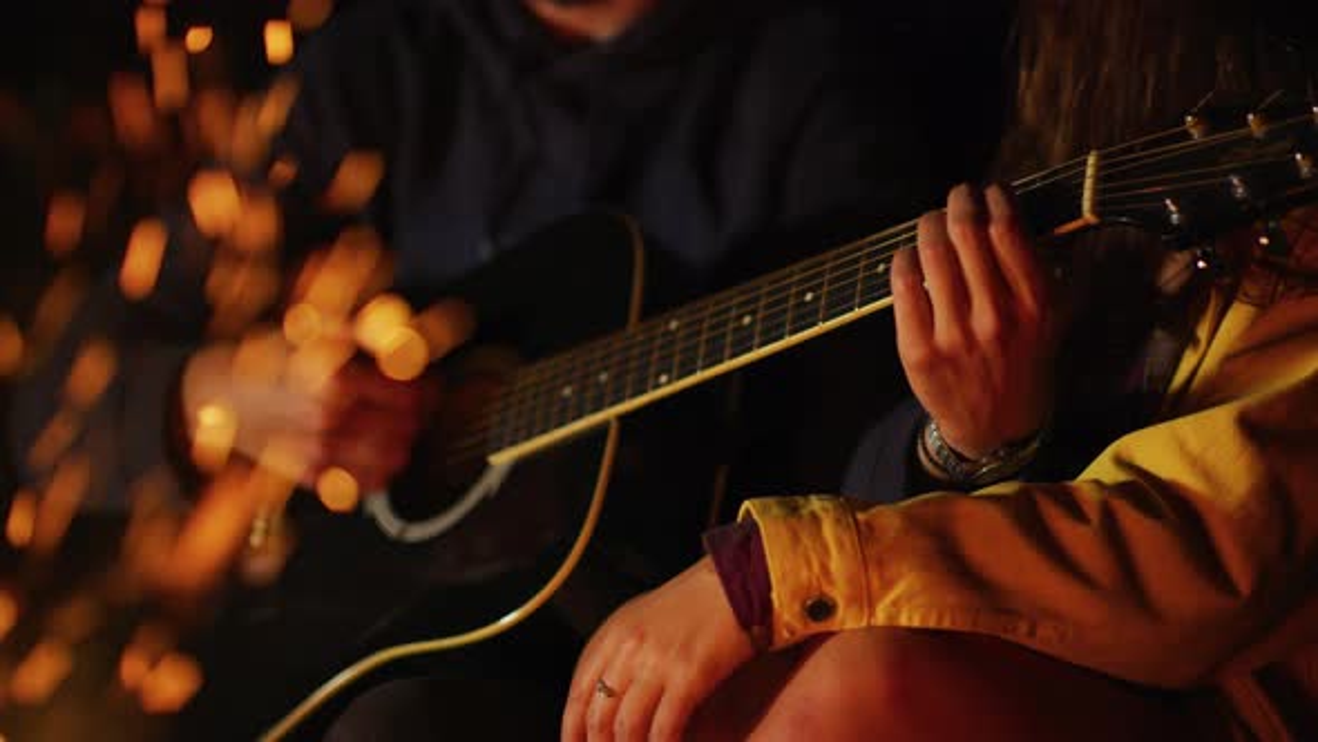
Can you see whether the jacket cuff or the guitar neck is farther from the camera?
the guitar neck

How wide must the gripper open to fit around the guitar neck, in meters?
approx. 0.06 metres

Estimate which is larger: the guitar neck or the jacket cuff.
the guitar neck

